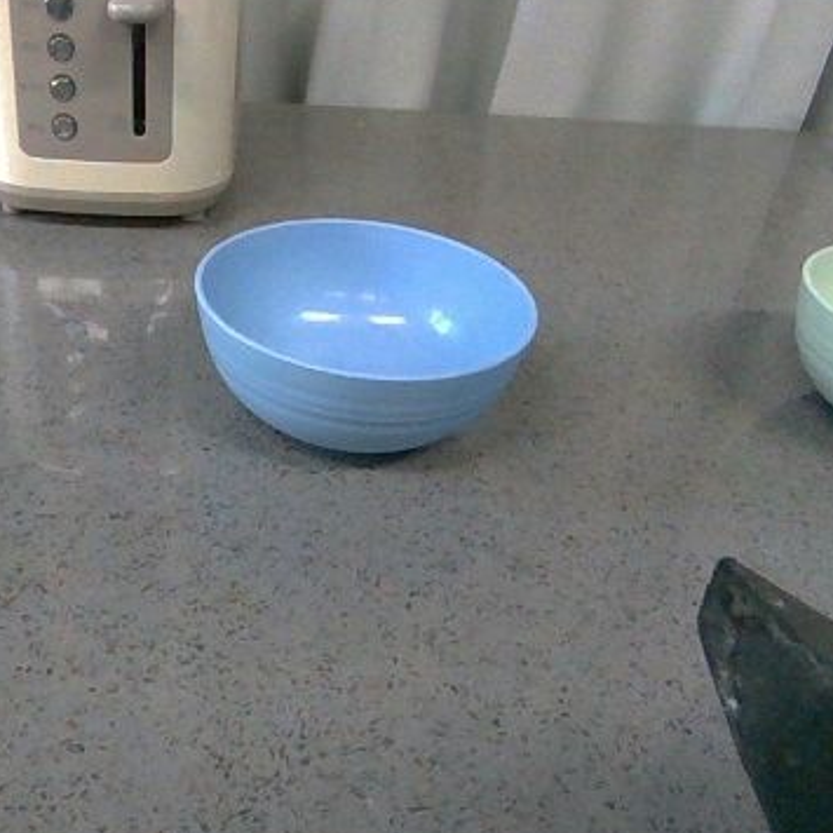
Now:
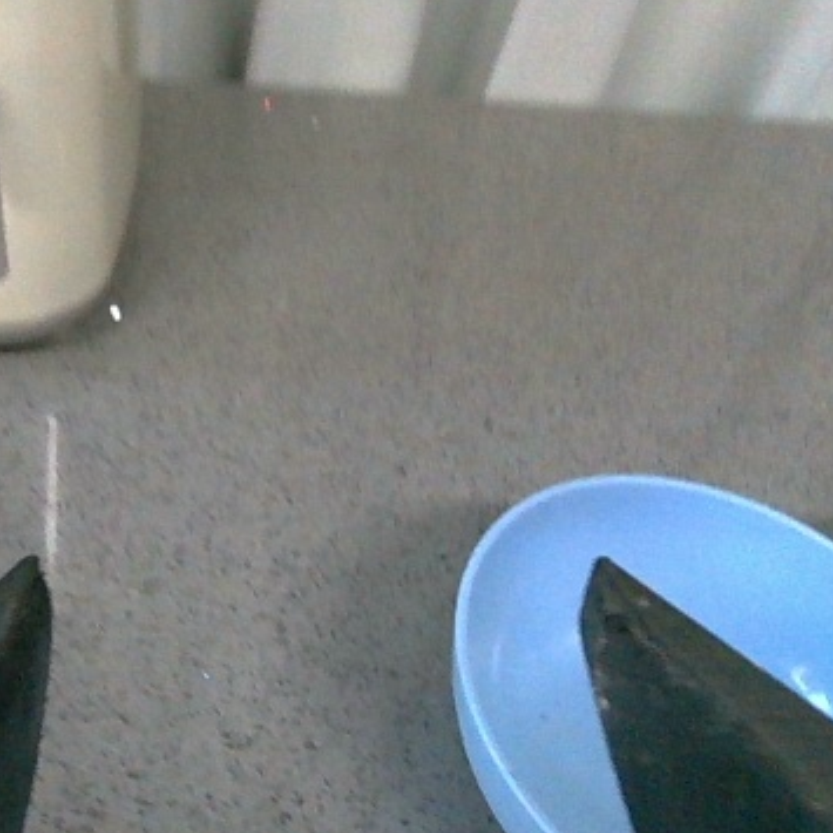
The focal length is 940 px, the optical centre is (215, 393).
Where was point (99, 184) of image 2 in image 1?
[232, 96]
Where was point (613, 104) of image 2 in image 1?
[589, 119]
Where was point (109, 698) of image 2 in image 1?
hidden
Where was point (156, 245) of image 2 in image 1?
[254, 182]
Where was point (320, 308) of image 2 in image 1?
[377, 213]
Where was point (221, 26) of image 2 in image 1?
[288, 63]
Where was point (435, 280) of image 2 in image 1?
[459, 203]
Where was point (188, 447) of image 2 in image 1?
hidden
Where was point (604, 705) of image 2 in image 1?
on the gripper
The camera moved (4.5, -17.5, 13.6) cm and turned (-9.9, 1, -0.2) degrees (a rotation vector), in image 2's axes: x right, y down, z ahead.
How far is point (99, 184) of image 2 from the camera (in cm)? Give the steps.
Same point in image 1: (232, 96)
Lens distortion: small
Corrected for the turn = (232, 96) rotated by (9.9, -1, 0.2) degrees = (218, -95)
Shift in y = -95 − 184 = -279 px
Pixels from centre = -95 − 393 = -488 px
Depth = (focal length × move down − pixels from centre × move ahead) / shift = (940 × (-17.5) − (-488) × 13.6) / (-279) = (-16450 − (-6636.8)) / (-279) = -9813.2 / (-279) = 35.2 cm
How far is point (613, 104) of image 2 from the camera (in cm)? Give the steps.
Same point in image 1: (589, 119)
Lens distortion: small
Corrected for the turn = (589, 119) rotated by (9.9, -1, 0.2) degrees = (596, -64)
Shift in y = -64 − 104 = -168 px
Pixels from centre = -64 − 393 = -457 px
Depth = (focal length × move down − pixels from centre × move ahead) / shift = (940 × (-17.5) − (-457) × 13.6) / (-168) = (-16450 − (-6215.2)) / (-168) = -10234.8 / (-168) = 60.9 cm
